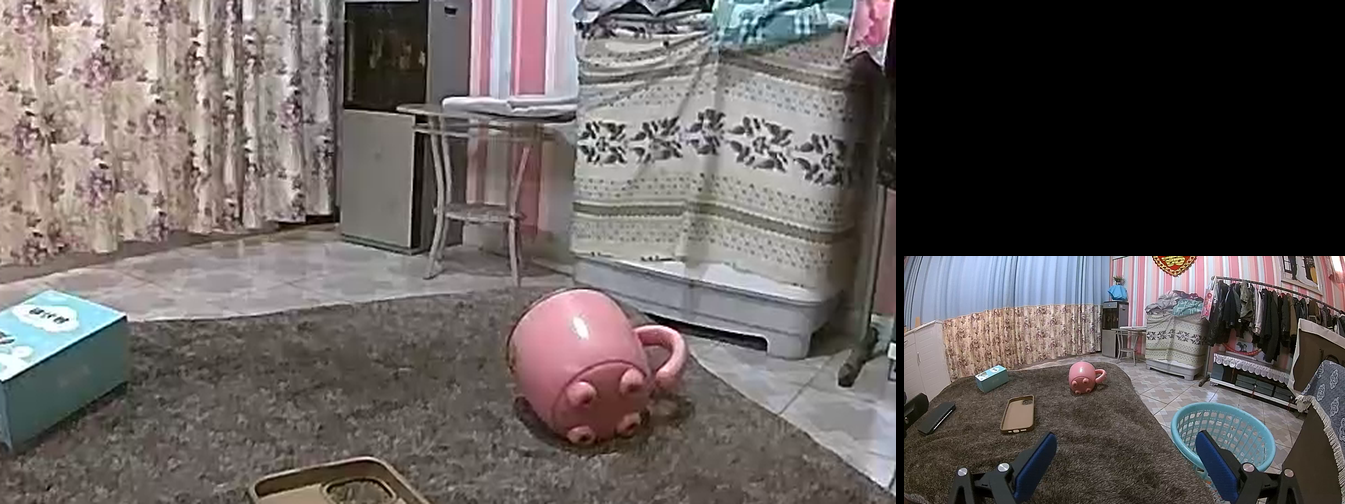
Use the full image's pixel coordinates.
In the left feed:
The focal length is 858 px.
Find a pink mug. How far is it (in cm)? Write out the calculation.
Position in the image: (588, 363)
Edge pixels: (511, 333), (658, 405)
Span in the image = √((658 − 511)² + (405 − 333)²) = 164 px
Actual span ≈ 9.7 cm
Distance = focal length × actual span ÷ span in the image = 858 × 9.7 ÷ 164 = 50.7 cm
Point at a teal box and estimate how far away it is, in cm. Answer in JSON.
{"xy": [29, 367], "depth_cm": 45.7}
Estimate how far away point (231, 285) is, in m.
2.64
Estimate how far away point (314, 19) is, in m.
3.19
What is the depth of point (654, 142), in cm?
218.2
